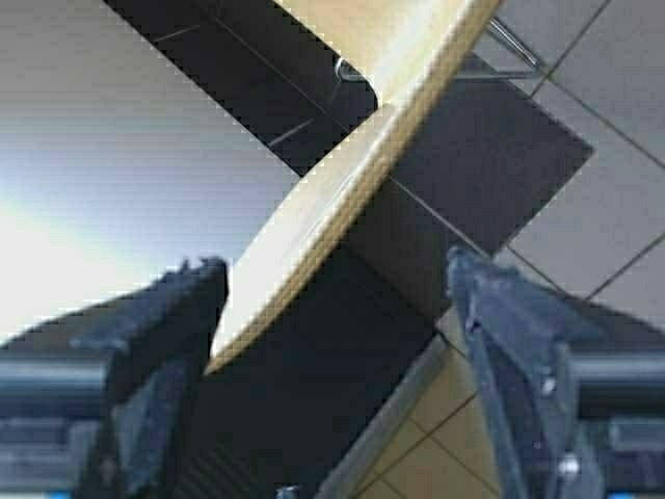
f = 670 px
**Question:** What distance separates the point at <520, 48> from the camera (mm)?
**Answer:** 1025

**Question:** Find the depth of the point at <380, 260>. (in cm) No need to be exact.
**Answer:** 138

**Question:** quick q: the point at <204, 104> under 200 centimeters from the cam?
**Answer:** yep

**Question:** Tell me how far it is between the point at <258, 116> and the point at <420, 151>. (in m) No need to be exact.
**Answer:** 0.30

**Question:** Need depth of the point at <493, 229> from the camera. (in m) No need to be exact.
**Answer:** 1.19

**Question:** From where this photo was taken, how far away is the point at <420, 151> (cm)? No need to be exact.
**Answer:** 121

